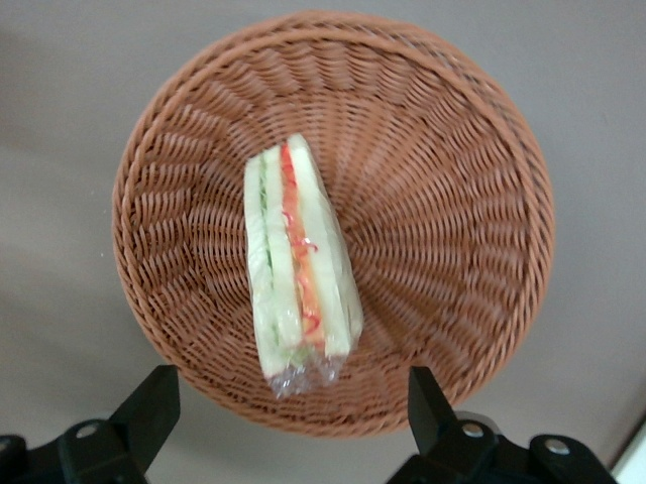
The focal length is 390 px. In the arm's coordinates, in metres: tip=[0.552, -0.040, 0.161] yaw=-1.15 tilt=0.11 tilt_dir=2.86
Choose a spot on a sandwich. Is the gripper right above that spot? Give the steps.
Sandwich: pixel (300, 267)
Where the gripper would land: (306, 331)
Gap right in the image ≈ -0.006 m
Gap up in the image ≈ 0.027 m
Image right, in the arm's axes = (cos(yaw), sin(yaw)) = (cos(-1.15), sin(-1.15)) = (0.408, -0.913)
Image up, in the arm's axes = (-sin(yaw), cos(yaw)) = (0.913, 0.408)
Move = gap right · image right + gap up · image up = -0.006 · (0.408, -0.913) + 0.027 · (0.913, 0.408) = (0.022, 0.016) m
Target = tip + move = (0.552, -0.040) + (0.022, 0.016) = (0.574, -0.024) m
Distance to move = √(0.022² + 0.016²) = 0.027 m
Lined up (within 0.02 m)? 0.027 ≥ 0.02, so no
